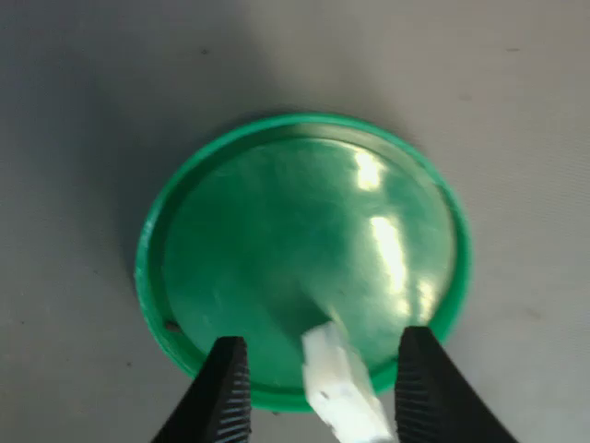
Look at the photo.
Prompt: What distance is the white terminal at x=339, y=388 from the camera at? [centimeters] Roughly is fine. Write numbers in words.
Response: Fourteen centimetres.

Prompt: In terms of distance from the camera, does pixel x=80, y=374 exceed pixel x=187, y=98?
Response: Yes.

Prompt: Tell me if the green lid at x=276, y=232 is beyond 27 centimetres from the camera.
Response: No.

Prompt: Is pixel x=359, y=351 more distant from the camera than 30 centimetres?
Response: No.

Prompt: Can you estimate how far the white terminal at x=339, y=388 is from pixel x=187, y=98? [centimeters] Roughly is fine. Write numbers in words.
Response: Eight centimetres.

Prompt: Is pixel x=190, y=333 less than 29 centimetres from the camera?
Response: Yes.

Prompt: How far from the camera would you say pixel x=136, y=221 is? [centimeters] Roughly is fine. Write numbers in words.
Response: Fifteen centimetres.

